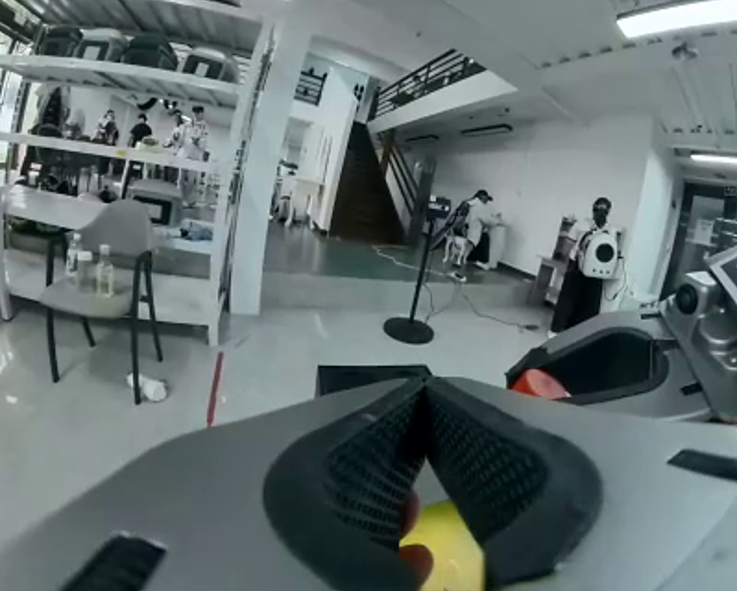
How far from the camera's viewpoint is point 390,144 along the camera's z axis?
5581 mm

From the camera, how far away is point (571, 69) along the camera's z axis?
5.541 ft

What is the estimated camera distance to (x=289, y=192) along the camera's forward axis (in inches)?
183.74

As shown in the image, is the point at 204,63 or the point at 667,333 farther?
the point at 204,63

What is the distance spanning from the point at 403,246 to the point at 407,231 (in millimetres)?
750

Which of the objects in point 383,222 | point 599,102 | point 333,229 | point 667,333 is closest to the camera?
point 667,333

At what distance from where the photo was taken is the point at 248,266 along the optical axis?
205.3 cm

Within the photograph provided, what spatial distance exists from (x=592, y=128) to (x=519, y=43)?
1798mm

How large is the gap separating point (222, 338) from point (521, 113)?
4.71 meters

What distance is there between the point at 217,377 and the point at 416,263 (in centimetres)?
259.6

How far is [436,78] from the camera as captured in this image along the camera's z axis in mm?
4274

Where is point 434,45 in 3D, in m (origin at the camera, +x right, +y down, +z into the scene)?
(1.263, -5.593, 4.564)

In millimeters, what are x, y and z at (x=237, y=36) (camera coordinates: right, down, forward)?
(-921, -1526, 1247)

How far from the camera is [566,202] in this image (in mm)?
3070

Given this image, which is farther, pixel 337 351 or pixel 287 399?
pixel 337 351

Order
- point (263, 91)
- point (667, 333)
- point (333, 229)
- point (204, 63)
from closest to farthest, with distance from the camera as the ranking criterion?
point (667, 333)
point (204, 63)
point (263, 91)
point (333, 229)

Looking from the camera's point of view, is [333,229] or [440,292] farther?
[333,229]

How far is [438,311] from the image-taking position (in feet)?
9.64

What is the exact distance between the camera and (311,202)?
454.5 centimetres

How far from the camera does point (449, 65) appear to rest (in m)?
3.99

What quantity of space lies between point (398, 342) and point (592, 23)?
10.249 ft

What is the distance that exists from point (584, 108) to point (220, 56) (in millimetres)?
4050

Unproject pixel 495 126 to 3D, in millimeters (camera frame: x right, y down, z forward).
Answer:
(2051, -2777, 3711)
